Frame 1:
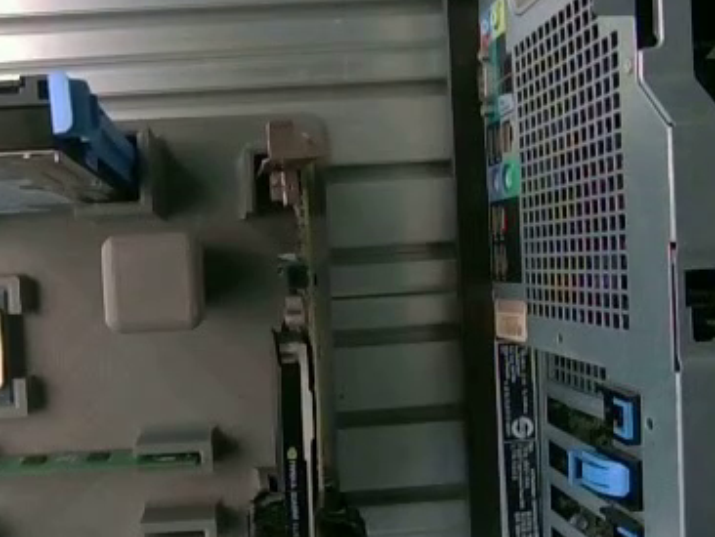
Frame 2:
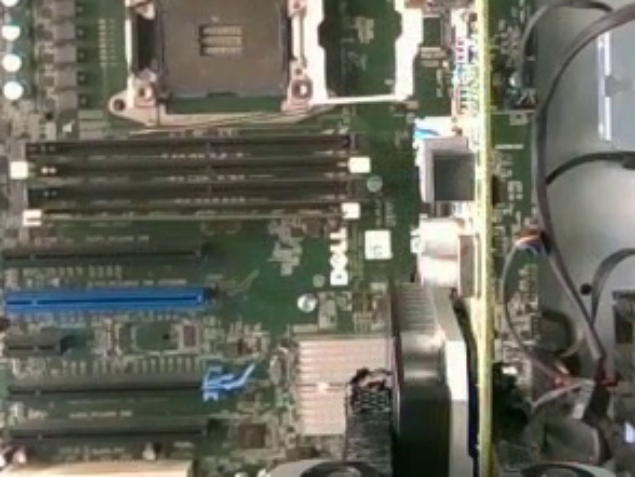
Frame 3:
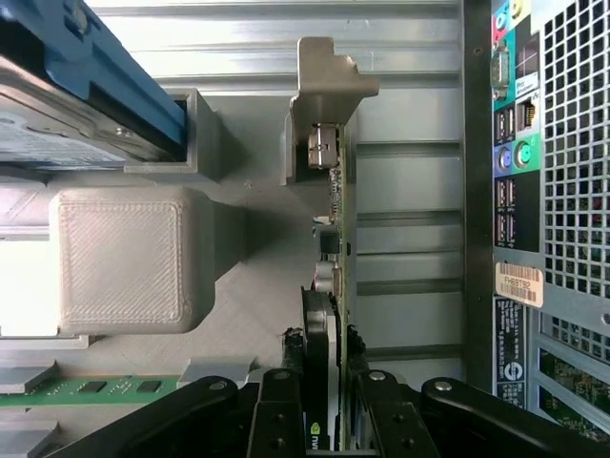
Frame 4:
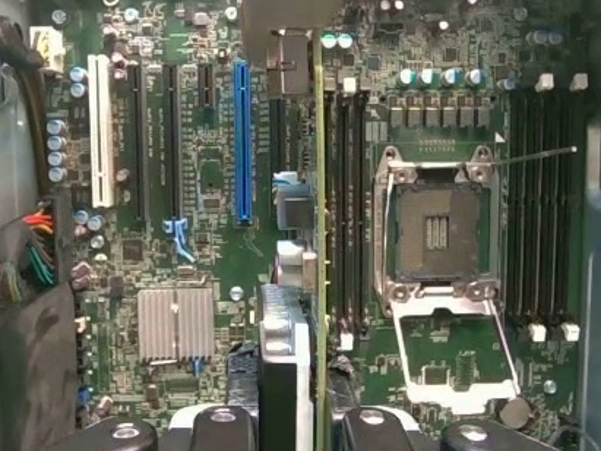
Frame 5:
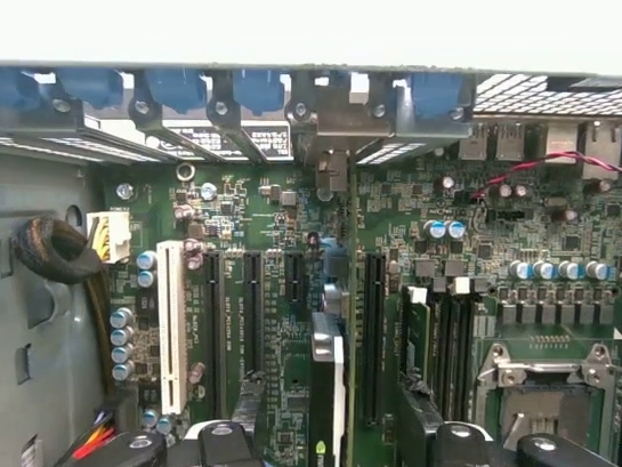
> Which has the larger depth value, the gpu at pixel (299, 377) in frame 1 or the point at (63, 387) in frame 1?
the point at (63, 387) in frame 1
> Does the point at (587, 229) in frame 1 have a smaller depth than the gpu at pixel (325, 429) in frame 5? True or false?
false
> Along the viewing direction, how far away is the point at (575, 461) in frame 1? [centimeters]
26.4 cm
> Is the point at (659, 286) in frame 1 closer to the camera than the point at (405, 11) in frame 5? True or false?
false
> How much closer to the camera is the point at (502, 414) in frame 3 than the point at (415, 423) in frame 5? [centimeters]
2.7 cm
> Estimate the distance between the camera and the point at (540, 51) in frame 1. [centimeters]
30.3 cm
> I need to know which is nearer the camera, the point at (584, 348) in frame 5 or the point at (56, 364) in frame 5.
the point at (56, 364) in frame 5
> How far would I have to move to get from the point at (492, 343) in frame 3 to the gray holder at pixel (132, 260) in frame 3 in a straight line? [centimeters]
20.2 cm
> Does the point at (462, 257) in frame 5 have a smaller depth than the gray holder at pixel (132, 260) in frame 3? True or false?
false
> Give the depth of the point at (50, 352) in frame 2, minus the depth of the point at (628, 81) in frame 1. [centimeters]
16.5 cm
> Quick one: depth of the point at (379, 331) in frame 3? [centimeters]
22.1 cm
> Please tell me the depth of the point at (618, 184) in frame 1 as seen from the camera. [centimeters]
24.9 cm
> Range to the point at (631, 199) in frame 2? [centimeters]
39.6 cm
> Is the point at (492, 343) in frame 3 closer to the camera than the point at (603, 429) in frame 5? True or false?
true
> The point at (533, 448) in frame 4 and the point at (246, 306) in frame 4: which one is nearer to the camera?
the point at (533, 448) in frame 4
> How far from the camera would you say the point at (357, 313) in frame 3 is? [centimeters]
22.0 cm
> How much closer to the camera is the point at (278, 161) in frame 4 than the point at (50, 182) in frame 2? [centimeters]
5.3 cm
